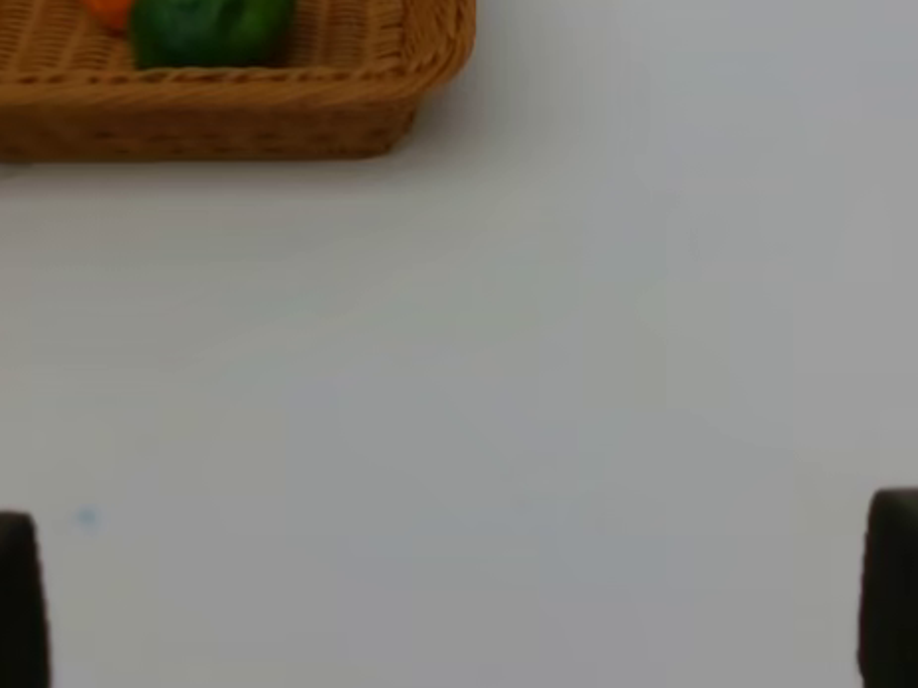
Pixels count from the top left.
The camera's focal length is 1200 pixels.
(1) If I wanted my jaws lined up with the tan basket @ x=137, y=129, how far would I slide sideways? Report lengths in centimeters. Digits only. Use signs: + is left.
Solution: 11.1
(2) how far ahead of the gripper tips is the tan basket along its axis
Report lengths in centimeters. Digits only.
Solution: 41.0
